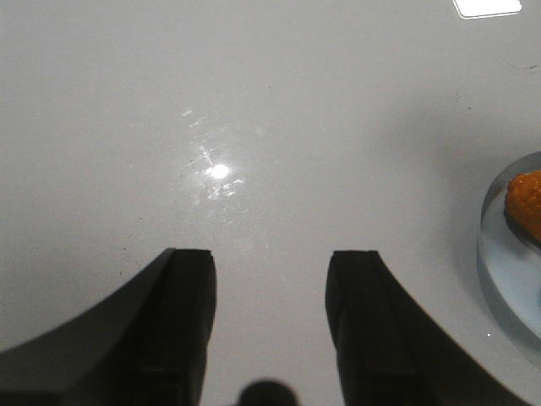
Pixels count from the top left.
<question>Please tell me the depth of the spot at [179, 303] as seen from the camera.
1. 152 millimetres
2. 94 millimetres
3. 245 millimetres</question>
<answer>2.</answer>
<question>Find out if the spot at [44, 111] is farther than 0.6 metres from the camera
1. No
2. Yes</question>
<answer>1.</answer>
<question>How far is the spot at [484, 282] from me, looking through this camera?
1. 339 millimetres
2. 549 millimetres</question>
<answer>1.</answer>
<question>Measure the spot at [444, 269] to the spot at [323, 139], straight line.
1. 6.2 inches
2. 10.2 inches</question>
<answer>1.</answer>
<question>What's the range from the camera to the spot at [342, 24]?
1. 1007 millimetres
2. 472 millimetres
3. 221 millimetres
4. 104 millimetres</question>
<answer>2.</answer>
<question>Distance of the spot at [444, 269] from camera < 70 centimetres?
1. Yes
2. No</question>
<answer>1.</answer>
